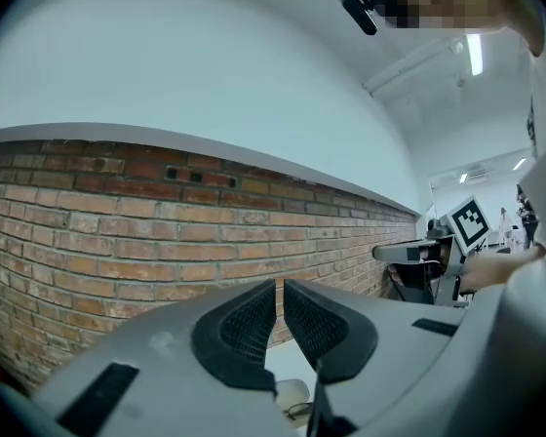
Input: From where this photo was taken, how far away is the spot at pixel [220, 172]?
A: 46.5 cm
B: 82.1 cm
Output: A
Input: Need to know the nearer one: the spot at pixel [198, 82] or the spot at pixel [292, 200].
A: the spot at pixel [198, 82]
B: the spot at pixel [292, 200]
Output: A
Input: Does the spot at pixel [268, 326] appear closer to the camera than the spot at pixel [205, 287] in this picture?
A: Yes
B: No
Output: A
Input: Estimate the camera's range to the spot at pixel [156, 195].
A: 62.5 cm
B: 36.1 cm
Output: B
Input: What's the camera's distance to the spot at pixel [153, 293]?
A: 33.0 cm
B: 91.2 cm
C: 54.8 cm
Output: A
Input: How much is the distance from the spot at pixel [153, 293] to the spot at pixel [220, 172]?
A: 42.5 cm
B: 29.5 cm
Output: A
